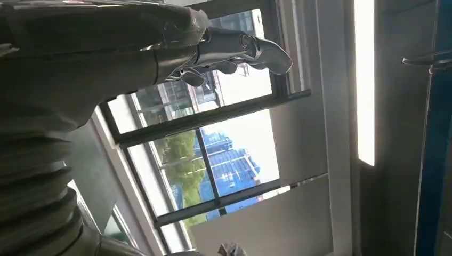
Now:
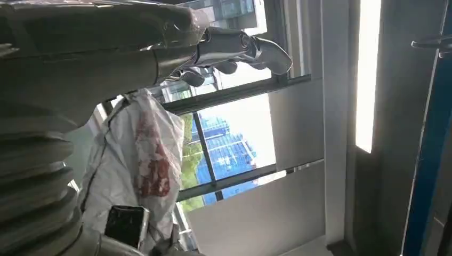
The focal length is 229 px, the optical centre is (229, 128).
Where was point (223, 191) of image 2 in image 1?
[226, 208]
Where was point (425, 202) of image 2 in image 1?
[433, 216]
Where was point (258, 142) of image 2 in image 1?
[261, 157]
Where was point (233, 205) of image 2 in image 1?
[236, 221]
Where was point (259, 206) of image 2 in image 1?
[263, 223]
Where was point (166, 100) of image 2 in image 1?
[169, 118]
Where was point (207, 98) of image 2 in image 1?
[209, 115]
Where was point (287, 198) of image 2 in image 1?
[292, 214]
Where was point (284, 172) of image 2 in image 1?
[288, 187]
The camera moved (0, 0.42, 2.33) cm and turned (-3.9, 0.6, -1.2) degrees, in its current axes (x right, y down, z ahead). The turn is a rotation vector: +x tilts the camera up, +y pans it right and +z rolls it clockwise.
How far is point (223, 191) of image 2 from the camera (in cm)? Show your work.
In image 1: (226, 208)
Lens distortion: small
With the camera's turn undone = (226, 208) rotated by (3.9, -0.6, 1.2) degrees = (222, 191)
Parallax in x = 222 - 223 = -1 px, too small to triangulate
Estimated depth: about 314.4 cm
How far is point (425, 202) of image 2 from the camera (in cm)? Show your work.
In image 1: (433, 216)
Lens distortion: small
With the camera's turn undone = (433, 216) rotated by (3.9, -0.6, 1.2) degrees = (422, 202)
Parallax in x = 422 - 425 = -3 px, too small to triangulate
Estimated depth: about 159.2 cm
